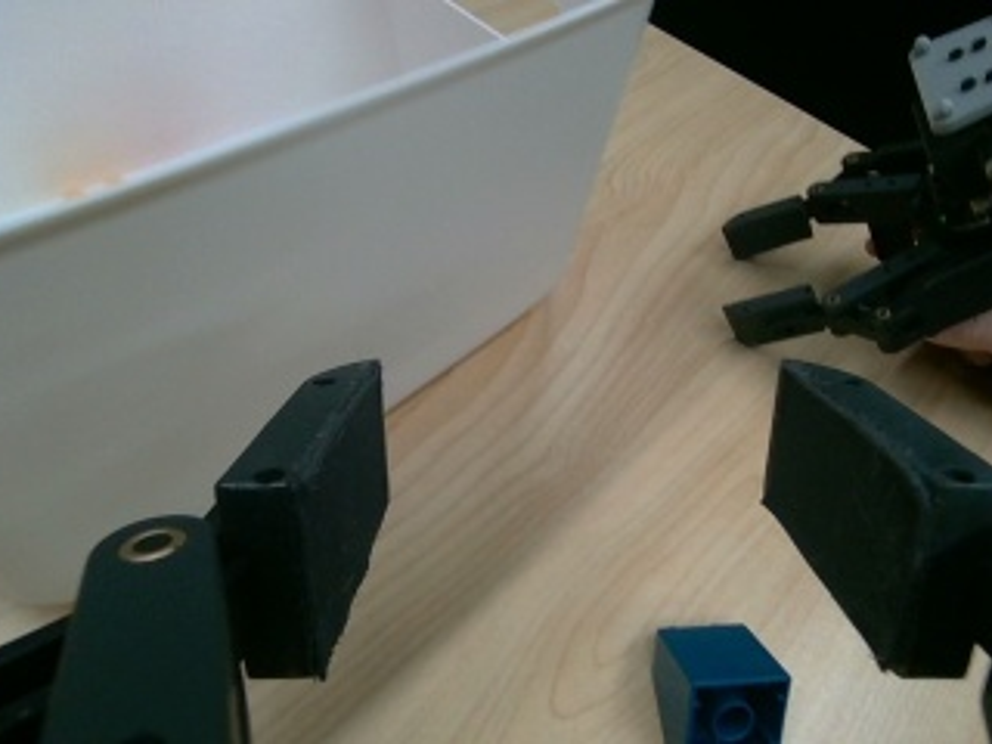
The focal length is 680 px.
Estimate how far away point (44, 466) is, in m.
0.143
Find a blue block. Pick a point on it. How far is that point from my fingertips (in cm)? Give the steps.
Where the fingertips would meet: pixel (569, 417), depth ≈ 11.4 cm
Blue block: pixel (717, 677), depth ≈ 19.5 cm
Forward = object depth − fingertip depth = 19.5 − 11.4 = 8.1 cm
Right of the fingertips ≈ 5.0 cm
Down from the fingertips ≈ 8.1 cm
Straight-line distance = √(forward² + right² + down²) = √(8.1² + 5.0² + 8.1²) = 12.5 cm
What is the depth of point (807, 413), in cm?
9.1
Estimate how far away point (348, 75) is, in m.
0.335
